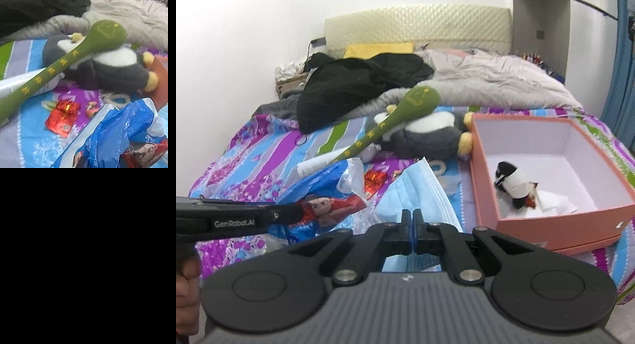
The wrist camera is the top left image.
gripper aperture needed for the red packet at (63, 117)? Answer in centimeters.
Answer:
5.6
How far is the crumpled blue plastic bag at (117, 130) from where the picture was taken? Answer in centimeters.
Answer:
16.9
Depth reading at the grey penguin plush at (108, 65)? Answer in centimeters.
Answer:
50.5
